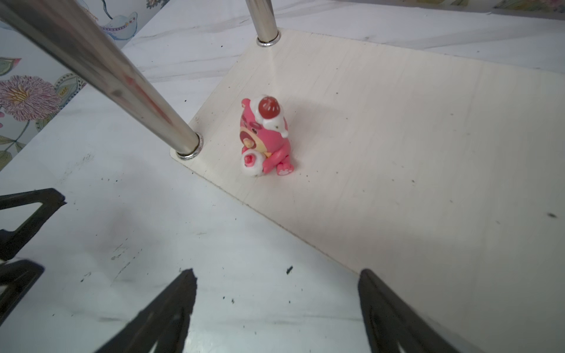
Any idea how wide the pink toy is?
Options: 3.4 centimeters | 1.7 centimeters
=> 3.4 centimeters
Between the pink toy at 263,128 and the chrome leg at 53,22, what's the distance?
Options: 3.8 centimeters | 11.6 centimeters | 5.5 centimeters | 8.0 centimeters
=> 11.6 centimeters
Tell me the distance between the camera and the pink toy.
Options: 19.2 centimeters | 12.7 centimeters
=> 12.7 centimeters
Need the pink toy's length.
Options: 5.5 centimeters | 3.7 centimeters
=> 5.5 centimeters
